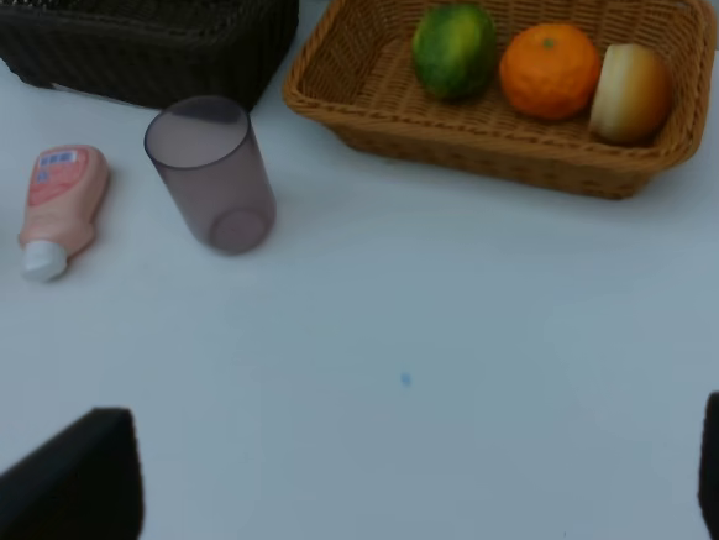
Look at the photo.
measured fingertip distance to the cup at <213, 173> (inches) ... 13
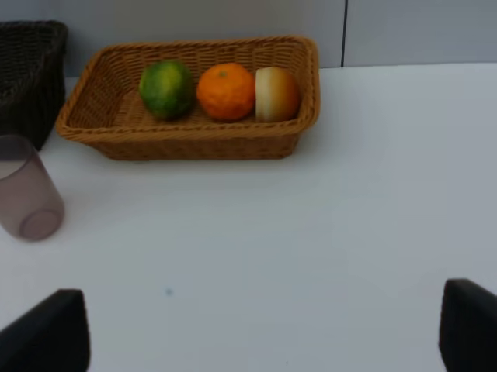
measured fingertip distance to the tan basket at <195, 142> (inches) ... 14
